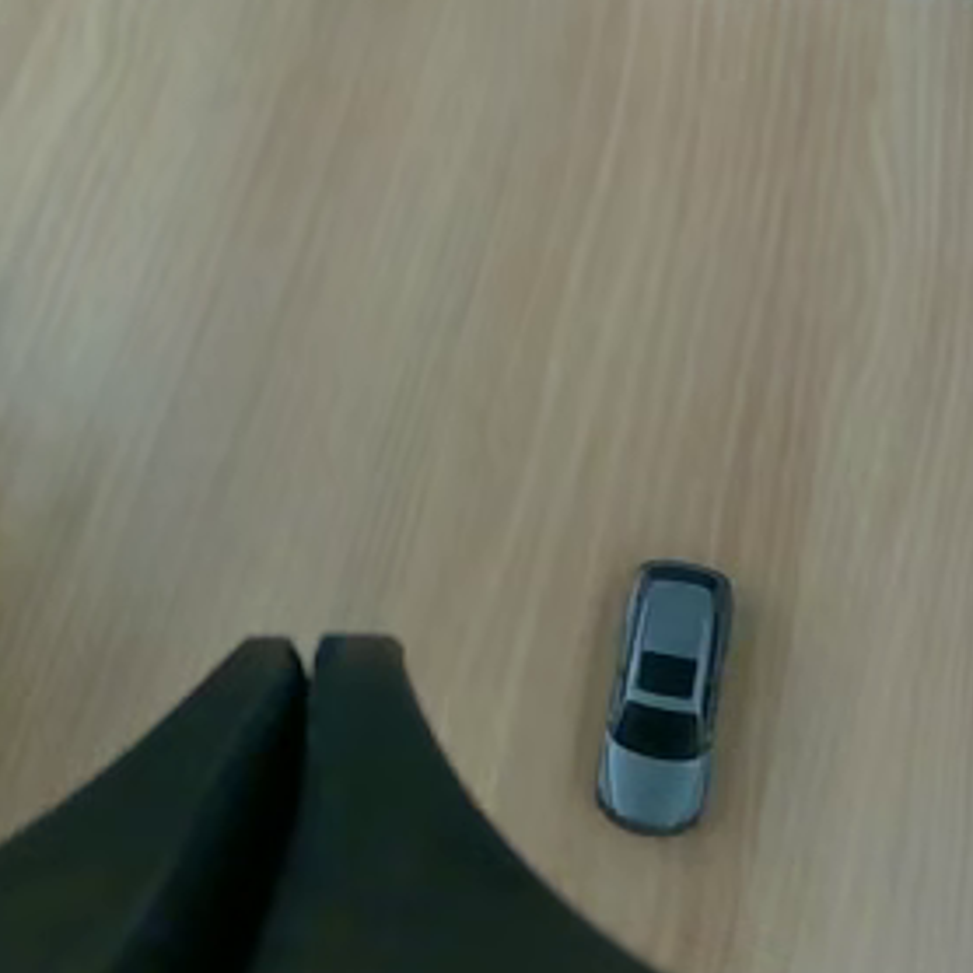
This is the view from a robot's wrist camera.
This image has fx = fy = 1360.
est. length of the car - 0.07 m.
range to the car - 0.33 m.
